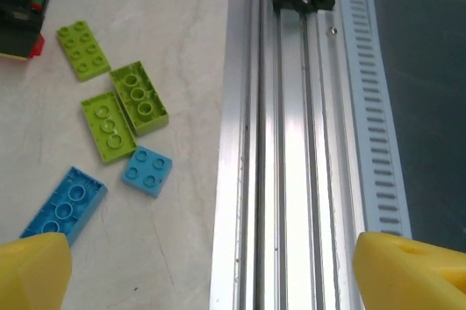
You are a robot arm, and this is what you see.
[request] Would taping a card over the right half of the image leave the green brick @ (80, 45) mostly uncovered?
(A) no (B) yes
[reply] B
[request] If only the left half of the picture were blacked out, would the green brick @ (80, 45) be mostly blacked out too?
(A) yes (B) no
[reply] A
